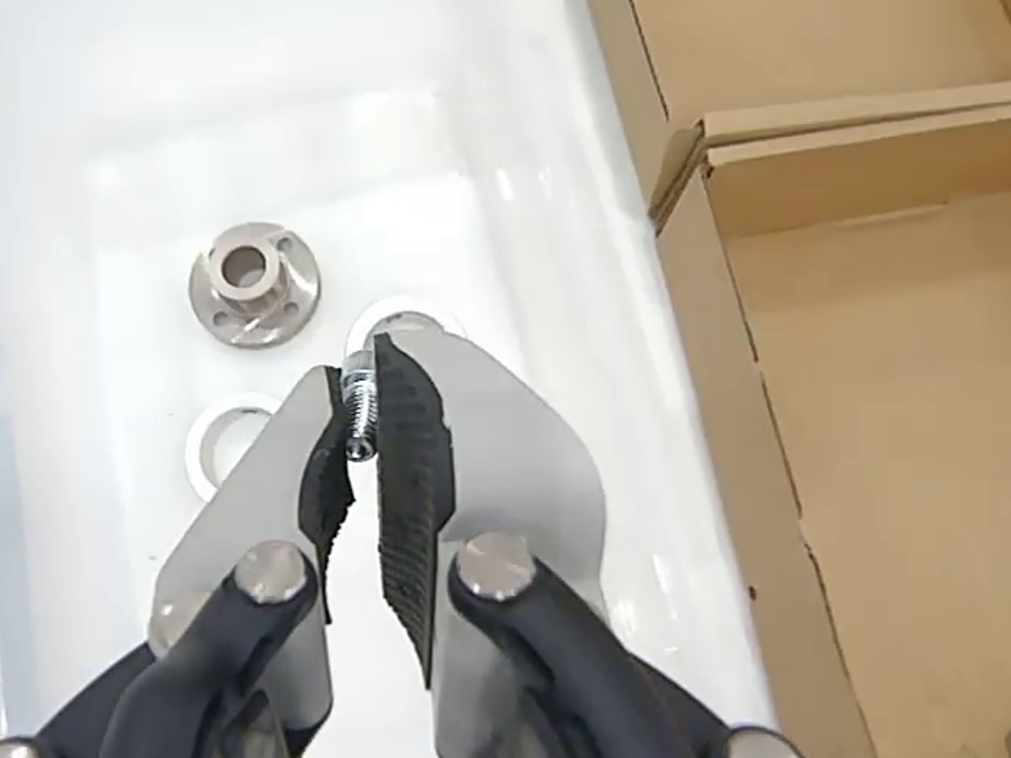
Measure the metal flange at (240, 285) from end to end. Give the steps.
Real size ≈ 5.4 cm
Endpoints: (189, 285), (319, 285)
Apparent size = 319 - 189 = 130 px
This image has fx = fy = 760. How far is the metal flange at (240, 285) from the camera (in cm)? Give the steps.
Distance = focal length · real size / apparent size = 760 · 5.4 / 130 = 31.6 cm
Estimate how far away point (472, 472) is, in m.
0.10
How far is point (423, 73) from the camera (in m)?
0.35
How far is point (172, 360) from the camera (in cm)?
32.4
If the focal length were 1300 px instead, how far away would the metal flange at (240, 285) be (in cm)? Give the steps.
Distance = focal length · real size / apparent size = 1300 · 5.4 / 130 = 54.0 cm
